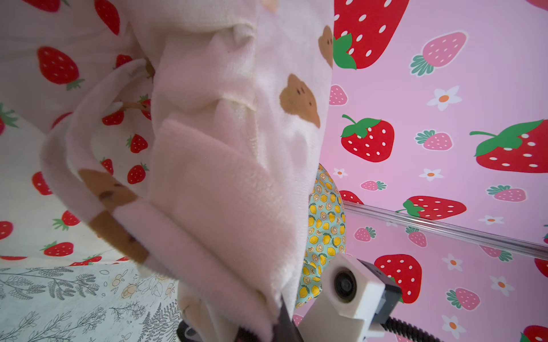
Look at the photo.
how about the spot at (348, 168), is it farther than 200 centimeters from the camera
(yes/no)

no

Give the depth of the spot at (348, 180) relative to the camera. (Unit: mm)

about 844 millimeters

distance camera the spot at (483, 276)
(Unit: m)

about 0.702 meters

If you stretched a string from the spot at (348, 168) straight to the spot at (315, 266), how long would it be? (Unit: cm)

about 45.9 centimeters

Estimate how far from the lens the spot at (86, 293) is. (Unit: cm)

about 20.6 centimeters

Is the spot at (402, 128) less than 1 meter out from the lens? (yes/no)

yes

